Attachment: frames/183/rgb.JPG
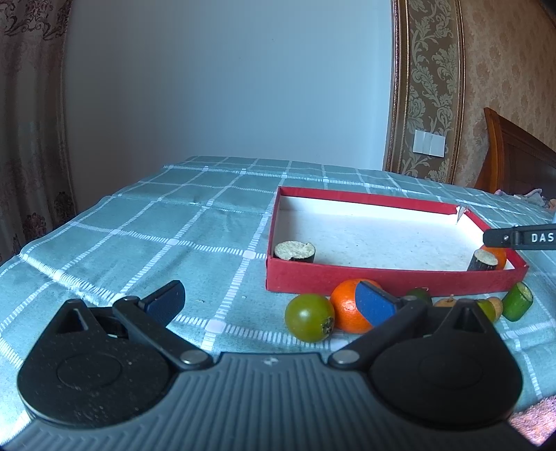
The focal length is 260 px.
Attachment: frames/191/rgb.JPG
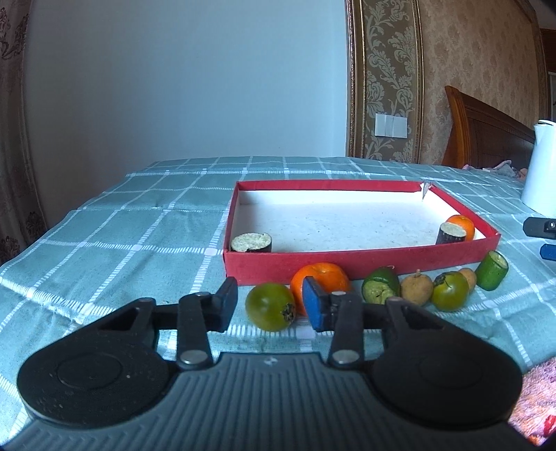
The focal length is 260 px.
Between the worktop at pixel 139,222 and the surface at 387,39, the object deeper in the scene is the surface at 387,39.
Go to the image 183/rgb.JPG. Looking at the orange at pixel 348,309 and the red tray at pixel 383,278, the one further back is the red tray.
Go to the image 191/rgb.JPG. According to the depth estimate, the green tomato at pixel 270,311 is 0.155 metres from the camera.
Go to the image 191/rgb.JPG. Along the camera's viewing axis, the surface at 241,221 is 0.319 metres out.
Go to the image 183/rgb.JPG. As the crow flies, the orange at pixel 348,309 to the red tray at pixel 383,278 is 0.049 metres.
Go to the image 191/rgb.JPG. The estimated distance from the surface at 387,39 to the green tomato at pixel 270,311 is 1.085 metres.
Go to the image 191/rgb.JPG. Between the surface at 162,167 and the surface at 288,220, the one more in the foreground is the surface at 288,220.
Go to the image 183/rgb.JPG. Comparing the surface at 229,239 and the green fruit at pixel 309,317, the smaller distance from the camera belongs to the green fruit at pixel 309,317.
